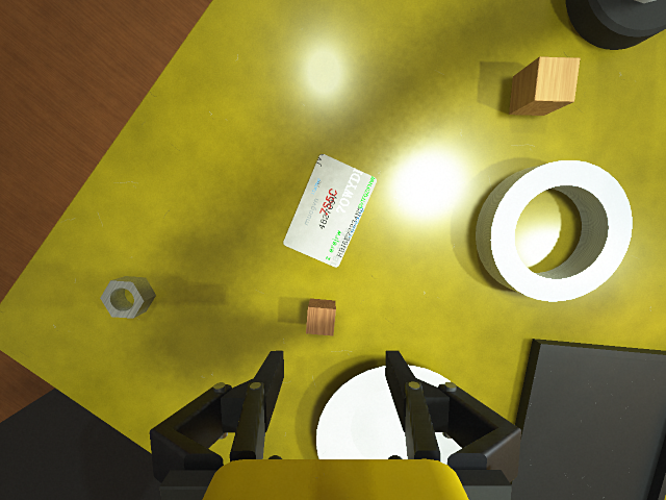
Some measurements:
* **camera range to the card located at 329,210:** 10 in
* **camera range to the cube located at 321,317:** 9 in
* **camera range to the tray located at 592,423:** 11 in
* **camera range to the spot at 36,39:** 39 in
* **camera range to the nut located at 120,300:** 10 in
* **camera range to the spot at 180,132:** 9 in
* **camera depth of the spot at 123,478:** 19 in
